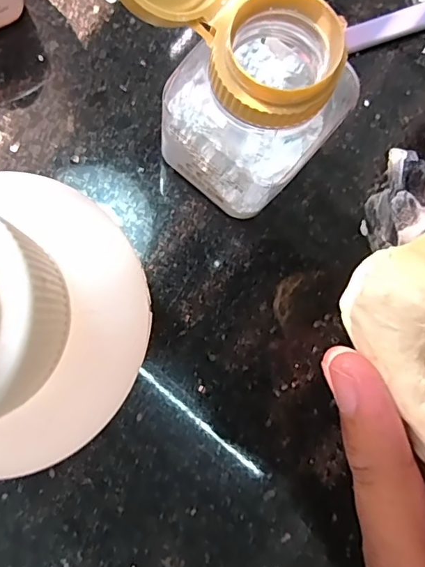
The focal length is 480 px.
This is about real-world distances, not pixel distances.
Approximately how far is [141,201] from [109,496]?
92 millimetres

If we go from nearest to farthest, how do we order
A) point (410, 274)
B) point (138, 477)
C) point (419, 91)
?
point (410, 274) < point (138, 477) < point (419, 91)

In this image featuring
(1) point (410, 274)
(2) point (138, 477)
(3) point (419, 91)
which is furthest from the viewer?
(3) point (419, 91)

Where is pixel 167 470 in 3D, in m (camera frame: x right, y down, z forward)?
(-0.015, 0.055, 0.156)

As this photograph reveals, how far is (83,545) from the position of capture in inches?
5.99

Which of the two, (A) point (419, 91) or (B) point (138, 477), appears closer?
(B) point (138, 477)

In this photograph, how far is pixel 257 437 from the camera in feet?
0.528

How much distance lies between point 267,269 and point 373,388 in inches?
2.13

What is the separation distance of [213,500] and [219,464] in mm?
10

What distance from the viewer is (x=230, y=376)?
161 millimetres

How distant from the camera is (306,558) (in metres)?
0.161

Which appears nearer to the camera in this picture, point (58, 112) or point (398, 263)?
point (398, 263)

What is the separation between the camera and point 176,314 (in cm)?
16.0

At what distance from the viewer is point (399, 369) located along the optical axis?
123 millimetres

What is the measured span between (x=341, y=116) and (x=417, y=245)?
37 mm

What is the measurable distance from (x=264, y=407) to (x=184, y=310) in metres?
0.039

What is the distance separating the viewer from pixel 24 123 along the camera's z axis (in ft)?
0.518

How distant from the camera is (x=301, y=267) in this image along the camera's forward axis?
167mm

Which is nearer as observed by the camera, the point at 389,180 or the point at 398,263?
the point at 398,263

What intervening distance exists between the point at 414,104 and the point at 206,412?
0.129 m

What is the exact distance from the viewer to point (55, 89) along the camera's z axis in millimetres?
160

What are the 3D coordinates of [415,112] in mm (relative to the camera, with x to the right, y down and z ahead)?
(72, -62, 175)

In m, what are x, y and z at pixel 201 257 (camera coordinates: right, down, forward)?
(-0.004, -0.010, 0.163)
